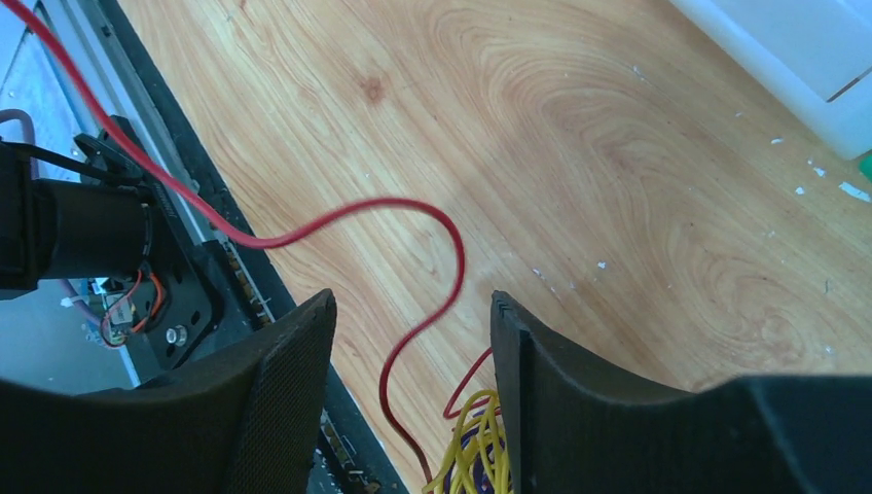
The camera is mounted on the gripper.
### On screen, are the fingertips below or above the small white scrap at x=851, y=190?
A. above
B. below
B

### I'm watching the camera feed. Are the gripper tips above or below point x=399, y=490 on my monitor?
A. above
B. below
A

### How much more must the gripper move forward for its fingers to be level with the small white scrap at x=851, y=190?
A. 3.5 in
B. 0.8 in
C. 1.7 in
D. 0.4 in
B

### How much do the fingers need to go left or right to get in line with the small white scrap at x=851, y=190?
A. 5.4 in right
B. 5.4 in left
A

